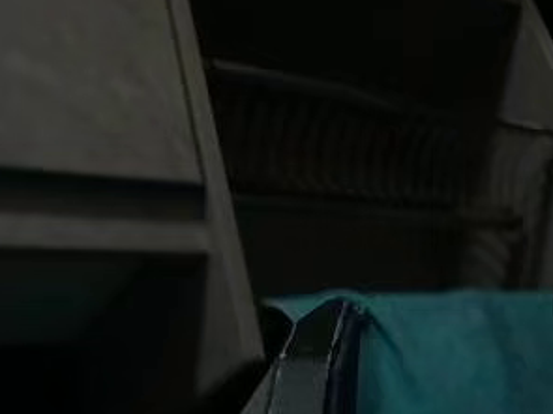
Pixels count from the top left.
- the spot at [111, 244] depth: 54.7 cm
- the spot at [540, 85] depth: 102.3 cm
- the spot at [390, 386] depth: 60.7 cm
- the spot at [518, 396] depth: 66.9 cm
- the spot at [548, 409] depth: 68.7 cm
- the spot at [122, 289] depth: 62.6 cm
